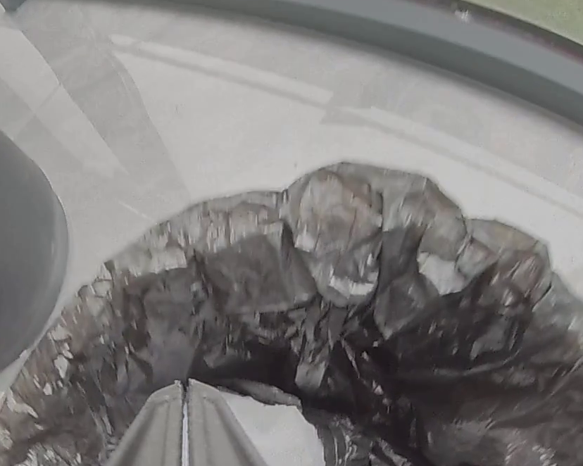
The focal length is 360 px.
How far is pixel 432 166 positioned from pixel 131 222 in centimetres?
34.5

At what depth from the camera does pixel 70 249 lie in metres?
0.368

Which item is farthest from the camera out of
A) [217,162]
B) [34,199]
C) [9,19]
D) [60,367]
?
[9,19]

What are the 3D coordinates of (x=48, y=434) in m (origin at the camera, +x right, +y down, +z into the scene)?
(-0.064, 0.061, 0.082)

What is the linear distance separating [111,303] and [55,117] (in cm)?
50.3

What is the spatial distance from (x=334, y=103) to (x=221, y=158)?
6.28 inches

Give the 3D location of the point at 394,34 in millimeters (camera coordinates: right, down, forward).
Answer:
(147, -250, 447)

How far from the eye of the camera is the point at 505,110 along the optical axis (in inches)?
17.41

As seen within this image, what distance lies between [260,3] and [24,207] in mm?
429

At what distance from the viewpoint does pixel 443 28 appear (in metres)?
0.430

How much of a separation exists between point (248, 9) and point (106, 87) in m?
0.250

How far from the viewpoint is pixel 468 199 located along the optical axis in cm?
39.9

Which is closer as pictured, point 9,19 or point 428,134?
point 428,134

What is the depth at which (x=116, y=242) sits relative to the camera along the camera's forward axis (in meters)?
0.374

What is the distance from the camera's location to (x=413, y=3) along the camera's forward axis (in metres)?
0.448

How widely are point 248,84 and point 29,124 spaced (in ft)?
1.140

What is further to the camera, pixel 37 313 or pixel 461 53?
pixel 461 53

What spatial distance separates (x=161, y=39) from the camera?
50.5 centimetres

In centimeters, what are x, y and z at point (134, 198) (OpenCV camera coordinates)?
(-17.9, -3.8, 39.1)

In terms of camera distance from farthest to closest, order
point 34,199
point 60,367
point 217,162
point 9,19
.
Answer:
point 9,19 > point 217,162 > point 34,199 > point 60,367

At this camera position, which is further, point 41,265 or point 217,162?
point 217,162

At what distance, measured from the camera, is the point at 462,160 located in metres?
0.417

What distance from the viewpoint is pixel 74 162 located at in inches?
16.39
